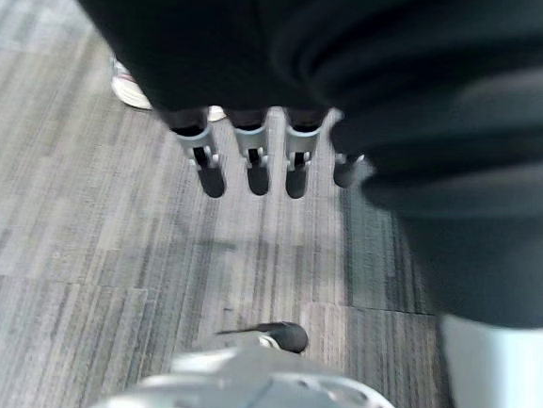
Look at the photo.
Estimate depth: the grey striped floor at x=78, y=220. about 22.6 in
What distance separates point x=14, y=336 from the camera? about 19.4 in
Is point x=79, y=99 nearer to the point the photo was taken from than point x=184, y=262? no
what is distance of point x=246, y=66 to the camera about 2.9 in
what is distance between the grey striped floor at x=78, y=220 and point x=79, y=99 about 11.7 in
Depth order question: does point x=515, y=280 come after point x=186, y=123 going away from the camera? no
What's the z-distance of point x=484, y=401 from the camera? about 2.7 in
